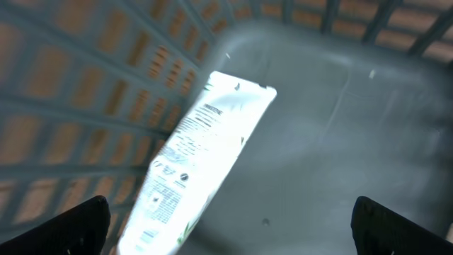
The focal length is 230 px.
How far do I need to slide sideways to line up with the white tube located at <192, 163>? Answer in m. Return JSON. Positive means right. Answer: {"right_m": -0.029}
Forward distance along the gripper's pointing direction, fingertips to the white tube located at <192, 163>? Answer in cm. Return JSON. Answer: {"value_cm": 9.3}
